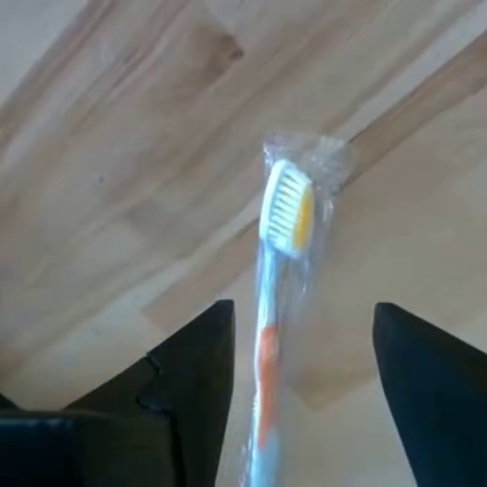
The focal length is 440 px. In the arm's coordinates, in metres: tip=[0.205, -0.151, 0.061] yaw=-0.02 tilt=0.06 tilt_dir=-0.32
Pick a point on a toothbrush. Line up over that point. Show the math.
Toothbrush: pixel (290, 198)
Going straight down, the gripper lands at: (281, 248)
Gap right in the picture ≈ 0.003 m
Gap up in the picture ≈ 0.019 m
Picture right, in the arm's axes = (cos(yaw), sin(yaw)) = (cos(-0.02), sin(-0.02)) = (1.000, -0.020)
Picture up, in the arm's axes = (-sin(yaw), cos(yaw)) = (0.020, 1.000)
Move = gap right × picture right + gap up × picture up = 0.003 × (1.000, -0.020) + 0.019 × (0.020, 1.000) = (0.003, 0.019) m
Target = tip + move = (0.205, -0.151) + (0.003, 0.019) = (0.208, -0.132) m
Length of the move = √(0.003² + 0.019²) = 0.019 m
Lined up before the move (within 0.02 m)? 0.019 < 0.02, so yes
